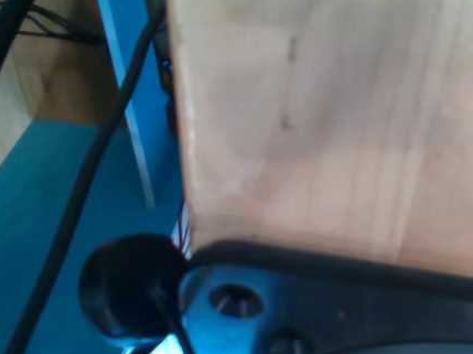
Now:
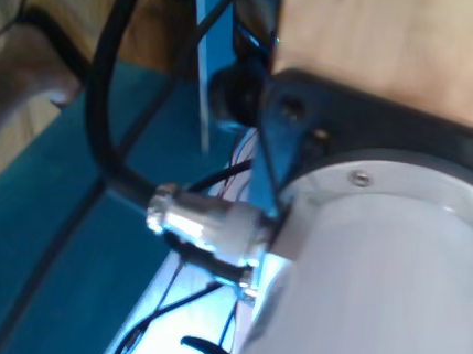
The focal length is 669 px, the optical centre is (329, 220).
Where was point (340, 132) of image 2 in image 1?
[328, 328]
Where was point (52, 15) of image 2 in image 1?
out of view
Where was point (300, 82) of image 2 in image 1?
[241, 263]
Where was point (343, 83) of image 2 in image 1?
[319, 251]
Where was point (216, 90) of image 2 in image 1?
[94, 293]
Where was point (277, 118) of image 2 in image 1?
[211, 320]
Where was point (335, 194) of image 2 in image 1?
out of view
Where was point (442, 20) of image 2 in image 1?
out of view
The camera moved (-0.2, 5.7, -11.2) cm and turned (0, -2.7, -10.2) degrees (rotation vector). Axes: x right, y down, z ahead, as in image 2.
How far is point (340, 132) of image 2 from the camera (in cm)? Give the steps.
Match in image 1: (328, 328)
Lens distortion: small
Corrected for the turn = (328, 328) rotated by (0, 2.7, 10.2) degrees = (340, 329)
Disparity in y = 329 - 132 = 197 px
Pixels from centre = 329 - 220 = 109 px
Depth = (focal length * move down - pixels from centre * move ahead) / disparity = (669 * 5.7 - 109 * (-11.2)) / 197 = (3813.3 - (-1220.8)) / 197 = 5034.1 / 197 = 25.6 cm
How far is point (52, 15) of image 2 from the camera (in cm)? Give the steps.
Match in image 1: out of view, so can't triangulate
Depth by eye ~ 124.5 cm
